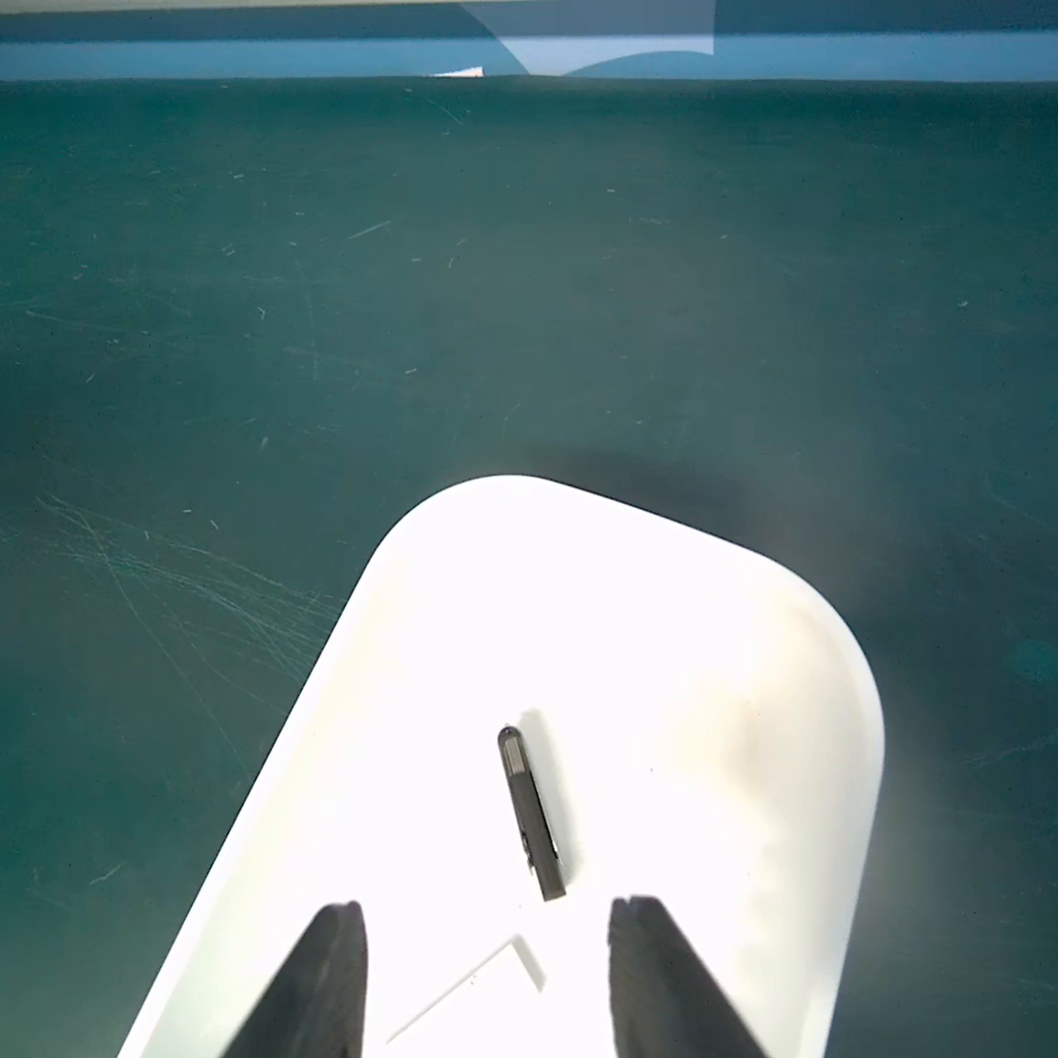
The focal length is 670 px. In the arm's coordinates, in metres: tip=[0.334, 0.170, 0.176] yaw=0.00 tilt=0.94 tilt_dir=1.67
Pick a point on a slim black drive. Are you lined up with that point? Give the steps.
Slim black drive: at (529, 810)
Spot straight below the gripper: (533, 947)
Offset right in the picture ≈ 0.000 m
Offset up in the picture ≈ 0.042 m
Picture right, in the arm's axes = (cos(yaw), sin(yaw)) = (cos(0.00), sin(0.00)) = (1.000, 0.000)
Picture up, in the arm's axes = (-sin(yaw), cos(yaw)) = (0.000, 1.000)
Move = offset right × picture right + offset up × picture up = 0.000 × (1.000, 0.000) + 0.042 × (0.000, 1.000) = (0.000, 0.042) m
Target = tip + move = (0.334, 0.170) + (0.000, 0.042) = (0.334, 0.212) m
Distance to move = √(0.000² + 0.042²) = 0.042 m
Lined up (within 0.02 m)? 0.042 ≥ 0.02, so no
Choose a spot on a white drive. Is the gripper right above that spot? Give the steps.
White drive: at (469, 997)
Spot straight below the gripper: (533, 947)
Offset right in the picture ≈ -0.023 m
Offset up in the picture ≈ -0.015 m
Picture right, in the arm's axes = (cos(yaw), sin(yaw)) = (cos(0.00), sin(0.00)) = (1.000, 0.000)
Picture up, in the arm's axes = (-sin(yaw), cos(yaw)) = (0.000, 1.000)
Move = offset right × picture right + offset up × picture up = -0.023 × (1.000, 0.000) + (-0.015) × (0.000, 1.000) = (-0.023, -0.015) m
Target = tip + move = (0.334, 0.170) + (-0.023, -0.015) = (0.311, 0.155) m
Distance to move = √((-0.023)² + (-0.015)²) = 0.027 m
Lined up (within 0.02 m)? 0.027 ≥ 0.02, so no
